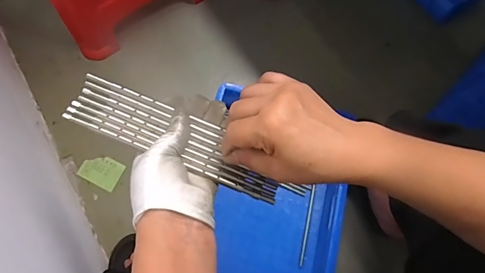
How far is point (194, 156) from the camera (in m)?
0.343
